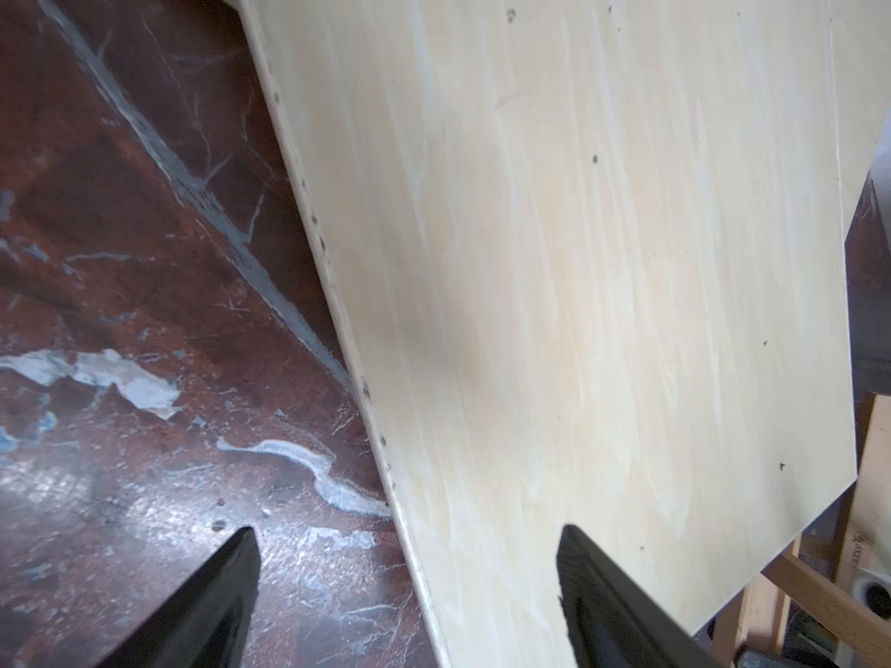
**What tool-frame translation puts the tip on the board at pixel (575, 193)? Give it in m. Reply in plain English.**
The hand-frame displacement from the fingertips to the board at pixel (575, 193) is 0.065m right, 0.068m up and 0.089m forward.

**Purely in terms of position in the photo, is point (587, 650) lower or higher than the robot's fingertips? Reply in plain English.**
In the photo, point (587, 650) appears lower than the robot's fingertips.

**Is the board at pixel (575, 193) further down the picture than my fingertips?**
No.

